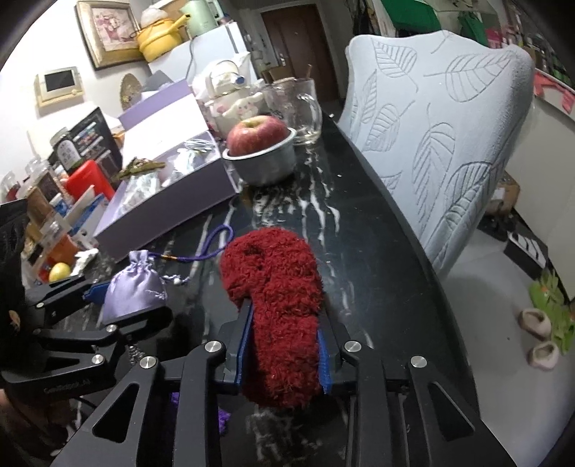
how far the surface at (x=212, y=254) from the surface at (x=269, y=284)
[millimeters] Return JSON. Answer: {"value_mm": 130}
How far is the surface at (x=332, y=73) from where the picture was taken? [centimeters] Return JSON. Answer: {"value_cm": 283.0}
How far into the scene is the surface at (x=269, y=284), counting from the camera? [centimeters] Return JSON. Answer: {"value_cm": 11.0}
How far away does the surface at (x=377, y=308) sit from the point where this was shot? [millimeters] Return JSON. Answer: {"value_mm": 140}
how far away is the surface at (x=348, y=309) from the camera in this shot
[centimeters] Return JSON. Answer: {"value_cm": 14.6}
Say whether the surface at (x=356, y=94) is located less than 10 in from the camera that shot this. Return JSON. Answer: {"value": false}
